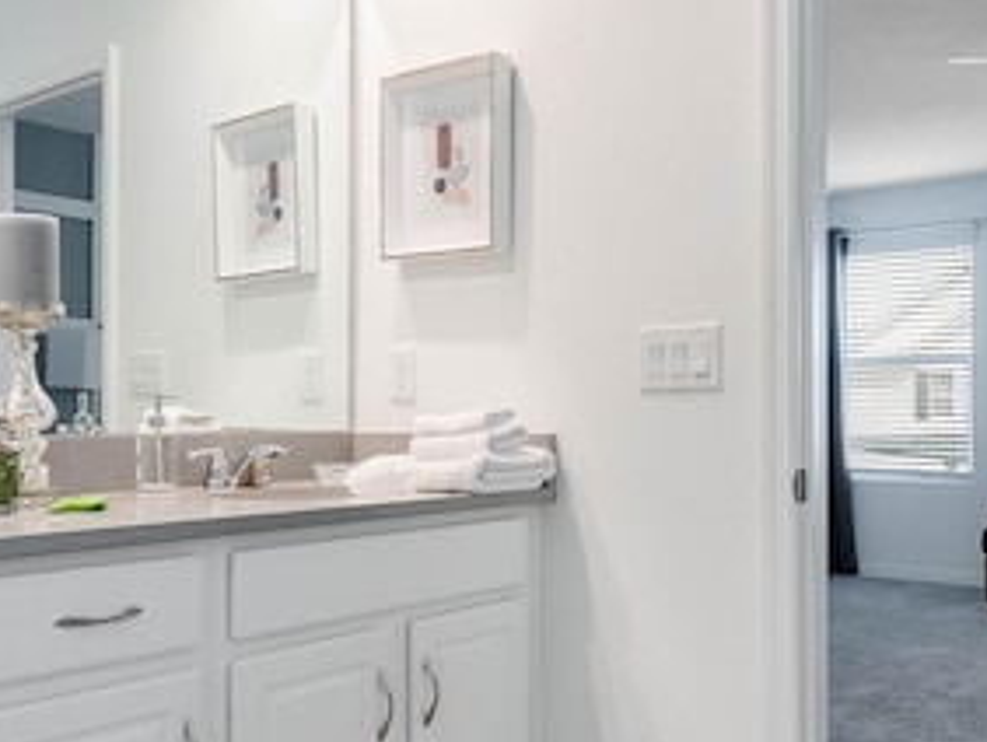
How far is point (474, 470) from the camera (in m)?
2.072
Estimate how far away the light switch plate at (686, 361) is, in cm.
203.7
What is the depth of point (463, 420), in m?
2.125
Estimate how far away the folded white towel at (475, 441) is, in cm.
210.5
